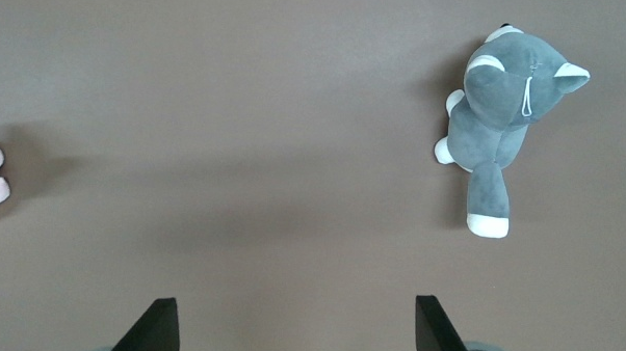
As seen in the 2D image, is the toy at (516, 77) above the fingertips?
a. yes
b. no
a

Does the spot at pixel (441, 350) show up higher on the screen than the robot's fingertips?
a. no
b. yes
a

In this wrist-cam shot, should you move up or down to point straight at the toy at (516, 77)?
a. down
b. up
b

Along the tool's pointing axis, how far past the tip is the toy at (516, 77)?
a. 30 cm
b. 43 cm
a

